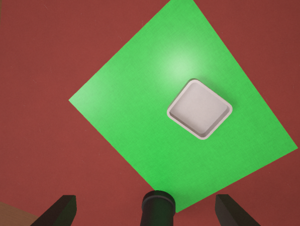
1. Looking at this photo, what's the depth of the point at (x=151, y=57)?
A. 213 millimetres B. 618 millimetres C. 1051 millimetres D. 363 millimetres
D.
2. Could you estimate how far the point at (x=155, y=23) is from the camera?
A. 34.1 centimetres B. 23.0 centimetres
A.
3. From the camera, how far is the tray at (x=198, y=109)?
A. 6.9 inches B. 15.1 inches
B.
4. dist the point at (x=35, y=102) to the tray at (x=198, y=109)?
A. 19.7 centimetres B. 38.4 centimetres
B.
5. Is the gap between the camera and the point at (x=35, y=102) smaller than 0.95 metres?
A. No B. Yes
B.
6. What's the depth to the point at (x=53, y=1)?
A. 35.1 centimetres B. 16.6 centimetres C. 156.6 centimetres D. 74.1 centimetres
A.
